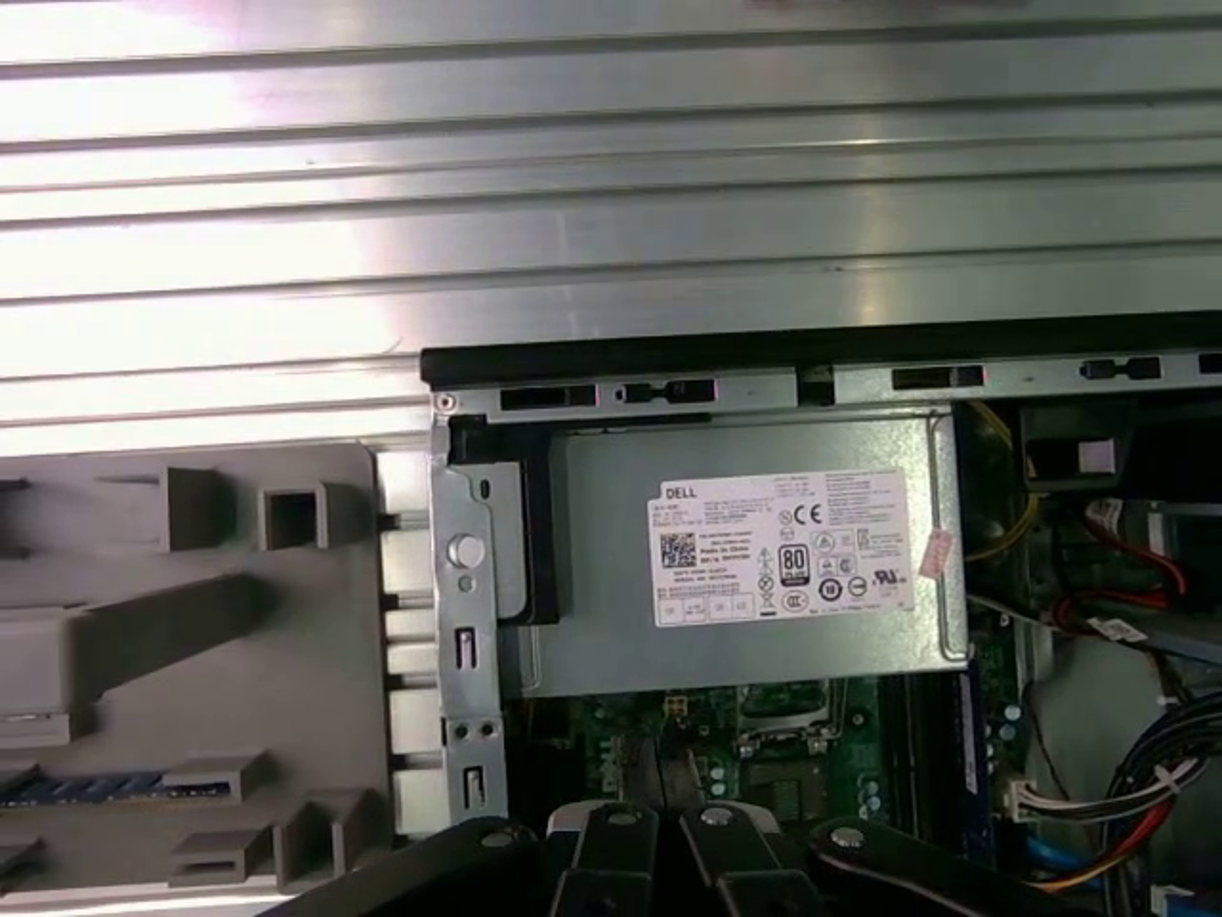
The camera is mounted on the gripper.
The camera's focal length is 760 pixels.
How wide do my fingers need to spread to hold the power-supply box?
7.8 cm

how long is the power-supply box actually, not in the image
11.8 cm

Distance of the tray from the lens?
32.0 cm

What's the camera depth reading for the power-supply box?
22.3 cm

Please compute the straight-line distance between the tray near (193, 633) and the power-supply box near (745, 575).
24.1 cm

